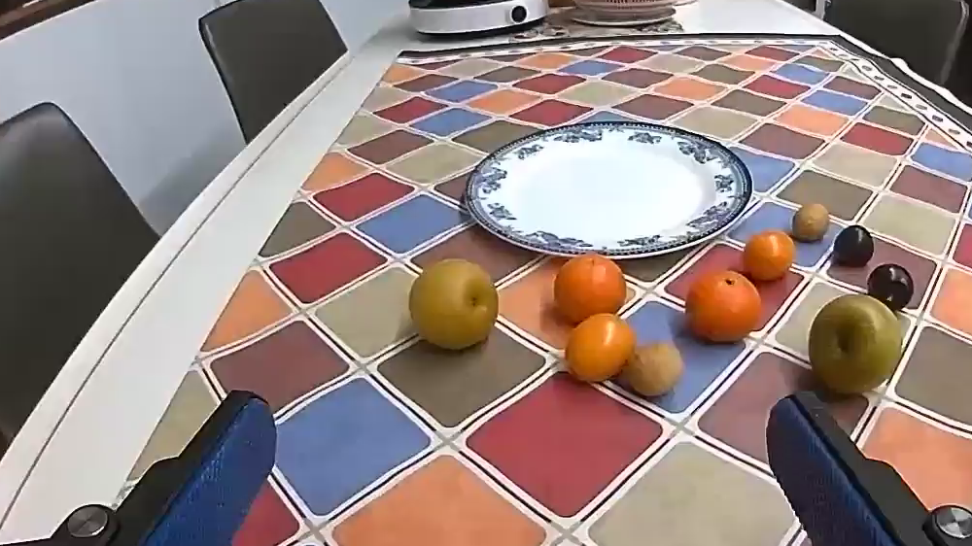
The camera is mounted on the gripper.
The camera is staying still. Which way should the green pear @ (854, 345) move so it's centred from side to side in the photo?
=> left
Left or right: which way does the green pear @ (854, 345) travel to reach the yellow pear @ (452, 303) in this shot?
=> left
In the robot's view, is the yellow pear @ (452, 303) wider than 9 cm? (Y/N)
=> N
